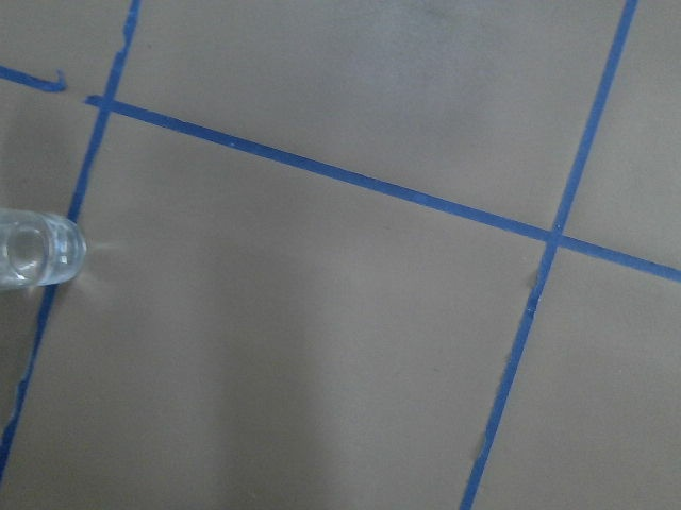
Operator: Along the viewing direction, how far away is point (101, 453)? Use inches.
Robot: About 16.9 inches.
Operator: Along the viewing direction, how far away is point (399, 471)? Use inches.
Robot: About 17.1 inches.
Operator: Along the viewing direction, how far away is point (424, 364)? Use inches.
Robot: About 16.9 inches.
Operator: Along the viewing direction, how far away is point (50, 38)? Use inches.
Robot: About 16.4 inches.
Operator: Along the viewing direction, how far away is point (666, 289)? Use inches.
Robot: About 16.8 inches.
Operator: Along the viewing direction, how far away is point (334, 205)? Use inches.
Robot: About 16.7 inches.
